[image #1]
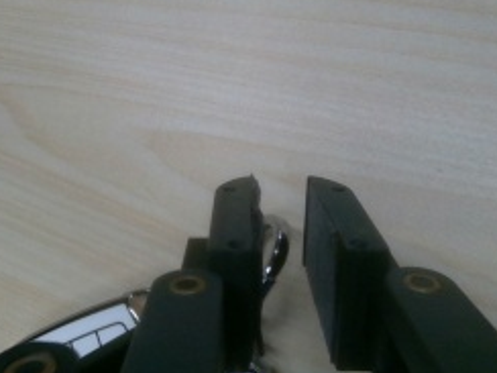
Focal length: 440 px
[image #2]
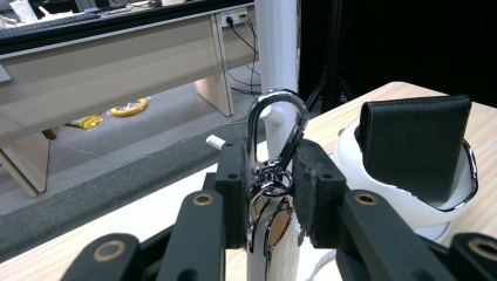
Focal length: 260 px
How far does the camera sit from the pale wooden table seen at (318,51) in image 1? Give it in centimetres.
Approximately 14.0 cm.
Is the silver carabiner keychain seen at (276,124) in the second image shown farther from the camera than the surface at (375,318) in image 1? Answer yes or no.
Yes.
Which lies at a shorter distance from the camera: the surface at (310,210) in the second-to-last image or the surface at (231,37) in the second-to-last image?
The surface at (310,210) in the second-to-last image.
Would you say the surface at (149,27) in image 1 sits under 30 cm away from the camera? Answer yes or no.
Yes.
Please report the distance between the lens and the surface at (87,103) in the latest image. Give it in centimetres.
Approximately 120.7 cm.
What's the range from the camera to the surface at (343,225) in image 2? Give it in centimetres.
Approximately 7.1 cm.
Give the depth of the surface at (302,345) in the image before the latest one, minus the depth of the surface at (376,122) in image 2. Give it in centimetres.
-10.4 cm.
